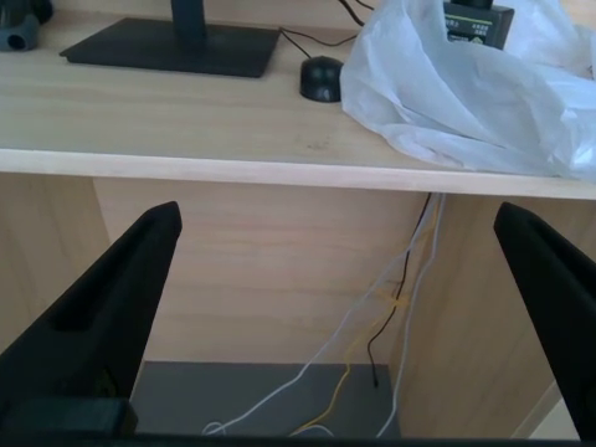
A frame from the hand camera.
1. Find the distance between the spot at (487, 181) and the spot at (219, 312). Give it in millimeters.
897 mm
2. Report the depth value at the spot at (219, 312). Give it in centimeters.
108.1 cm
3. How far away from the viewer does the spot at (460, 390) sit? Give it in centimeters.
74.7 cm
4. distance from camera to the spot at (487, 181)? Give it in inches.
11.9 in
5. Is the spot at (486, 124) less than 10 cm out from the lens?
no
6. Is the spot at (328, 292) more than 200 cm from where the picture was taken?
no
